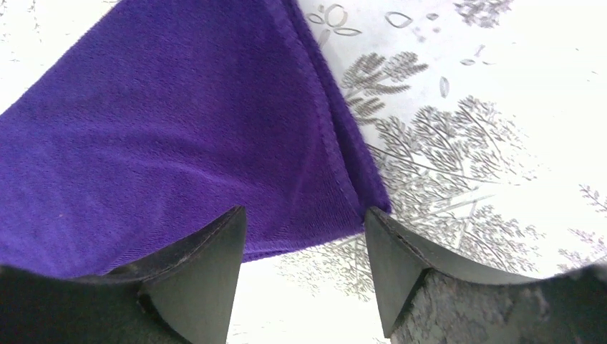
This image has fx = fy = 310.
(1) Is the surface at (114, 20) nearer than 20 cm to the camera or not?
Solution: Yes
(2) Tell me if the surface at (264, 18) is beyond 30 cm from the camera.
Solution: No
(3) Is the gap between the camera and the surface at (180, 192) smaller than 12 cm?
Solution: No
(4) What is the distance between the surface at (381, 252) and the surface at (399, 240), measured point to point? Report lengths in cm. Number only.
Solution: 2.1
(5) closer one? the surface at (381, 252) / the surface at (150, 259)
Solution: surface at (150, 259)
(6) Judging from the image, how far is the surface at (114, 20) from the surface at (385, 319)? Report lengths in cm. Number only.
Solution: 18.3
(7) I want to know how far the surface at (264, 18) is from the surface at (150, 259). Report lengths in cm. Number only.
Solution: 10.3
